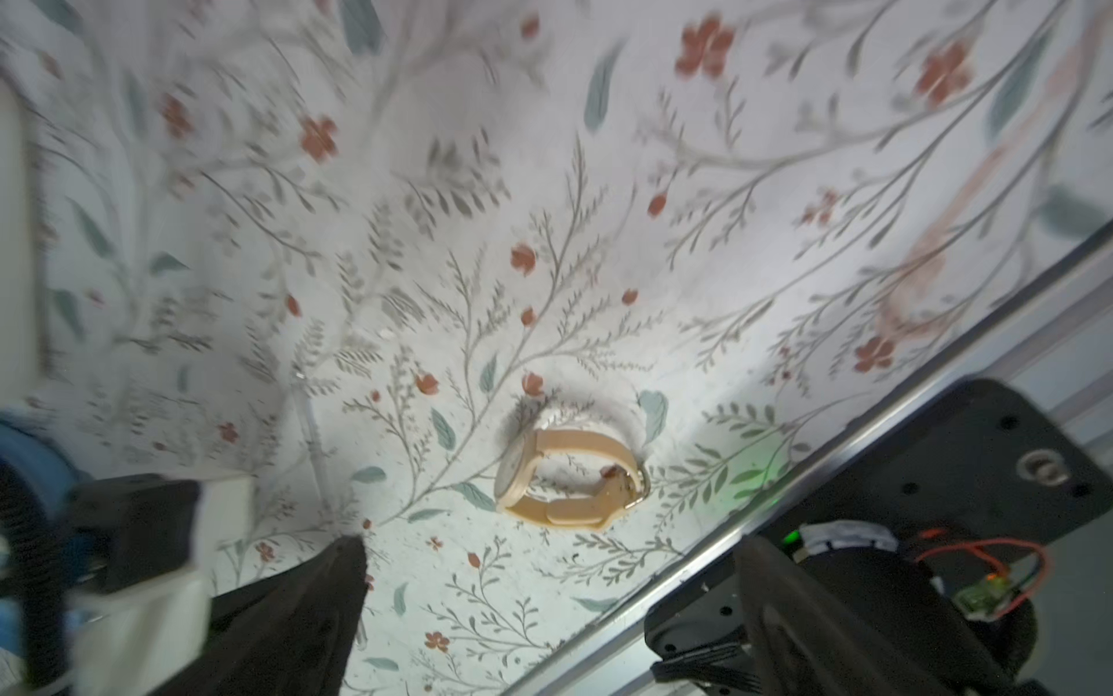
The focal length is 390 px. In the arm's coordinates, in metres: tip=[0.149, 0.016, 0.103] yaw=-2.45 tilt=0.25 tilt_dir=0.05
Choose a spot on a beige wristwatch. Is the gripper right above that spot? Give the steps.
Beige wristwatch: at (566, 476)
Going straight down, the gripper lands at: (590, 385)
Error right in the picture ≈ -0.012 m
Error up in the picture ≈ -0.050 m
Picture right, in the arm's axes = (cos(yaw), sin(yaw)) = (cos(-2.45), sin(-2.45)) = (-0.770, -0.638)
Picture up, in the arm's axes = (-sin(yaw), cos(yaw)) = (0.638, -0.770)
Move = error right × picture right + error up × picture up = -0.012 × (-0.770, -0.638) + (-0.050) × (0.638, -0.770) = (-0.023, 0.046) m
New position = tip + move = (0.149, 0.016) + (-0.023, 0.046) = (0.126, 0.062) m
Distance to move = √((-0.023)² + 0.046²) = 0.051 m
Lined up (within 0.02 m)? 0.051 ≥ 0.02, so no
